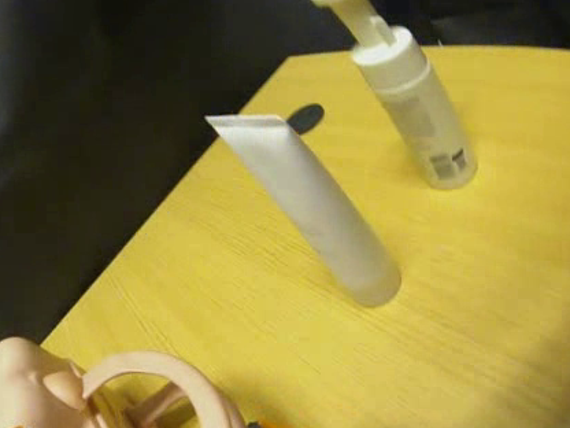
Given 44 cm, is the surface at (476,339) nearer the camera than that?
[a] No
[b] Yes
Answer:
[b]
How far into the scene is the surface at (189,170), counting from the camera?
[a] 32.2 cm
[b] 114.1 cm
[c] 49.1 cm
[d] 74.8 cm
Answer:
[c]
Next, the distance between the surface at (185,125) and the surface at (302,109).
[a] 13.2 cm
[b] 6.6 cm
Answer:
[a]
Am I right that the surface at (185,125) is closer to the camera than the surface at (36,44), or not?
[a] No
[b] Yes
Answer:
[a]
